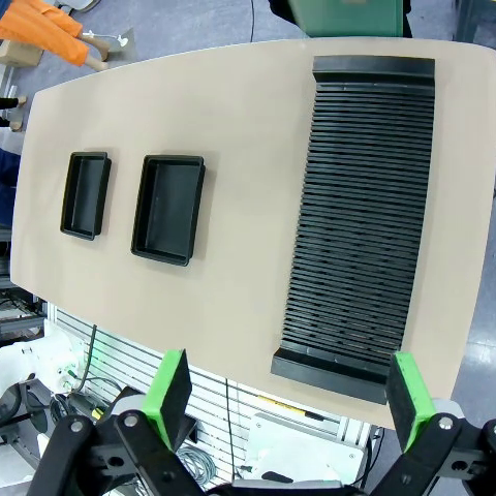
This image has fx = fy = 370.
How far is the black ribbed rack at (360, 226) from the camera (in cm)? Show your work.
Real span ≈ 17.6 cm
Edge pixels: (300, 216), (420, 233)
Apparent span = √((420 - 300)² + (233 - 216)²) = 121 px
Distance from the camera = focal length × real span / apparent span = 370 × 17.6 / 121 = 53.8 cm
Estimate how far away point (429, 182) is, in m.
0.484
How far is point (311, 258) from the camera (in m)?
0.538
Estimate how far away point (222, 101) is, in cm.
61.5
